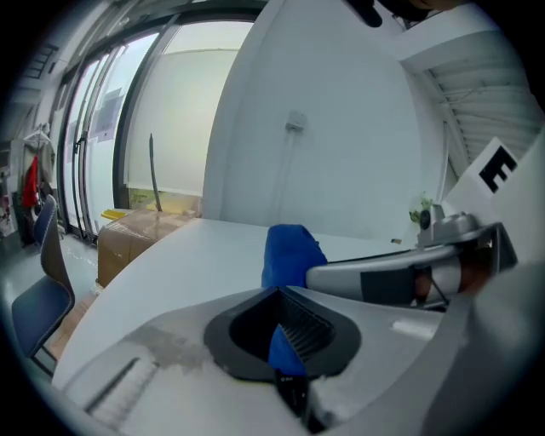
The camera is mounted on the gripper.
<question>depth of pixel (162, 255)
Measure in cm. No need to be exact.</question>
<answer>22 centimetres.</answer>
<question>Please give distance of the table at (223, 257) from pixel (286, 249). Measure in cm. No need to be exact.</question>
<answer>22 centimetres.</answer>
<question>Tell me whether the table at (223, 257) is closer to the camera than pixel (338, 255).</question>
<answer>Yep.</answer>
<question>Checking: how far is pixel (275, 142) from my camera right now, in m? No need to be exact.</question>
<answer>0.53 metres.</answer>
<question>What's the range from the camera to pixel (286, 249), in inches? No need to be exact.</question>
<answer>5 inches.</answer>
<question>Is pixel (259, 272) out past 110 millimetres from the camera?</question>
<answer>Yep.</answer>
